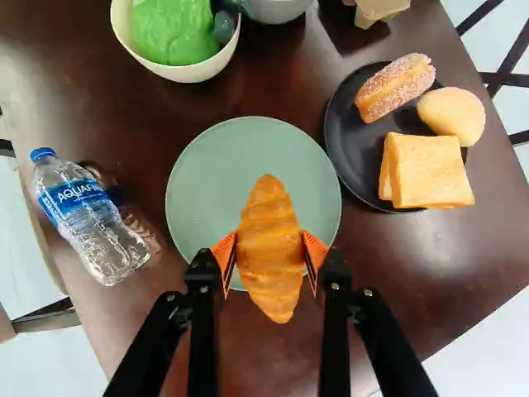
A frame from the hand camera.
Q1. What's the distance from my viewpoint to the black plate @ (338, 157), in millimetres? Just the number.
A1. 316

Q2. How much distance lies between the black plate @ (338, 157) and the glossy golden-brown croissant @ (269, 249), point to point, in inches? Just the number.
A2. 8.6

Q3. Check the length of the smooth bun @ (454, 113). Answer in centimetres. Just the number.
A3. 10.4

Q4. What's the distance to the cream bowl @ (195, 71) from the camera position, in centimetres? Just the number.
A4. 25.9

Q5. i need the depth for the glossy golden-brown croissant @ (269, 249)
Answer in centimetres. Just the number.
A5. 16.6

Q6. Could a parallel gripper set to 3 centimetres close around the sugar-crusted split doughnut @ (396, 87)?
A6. no

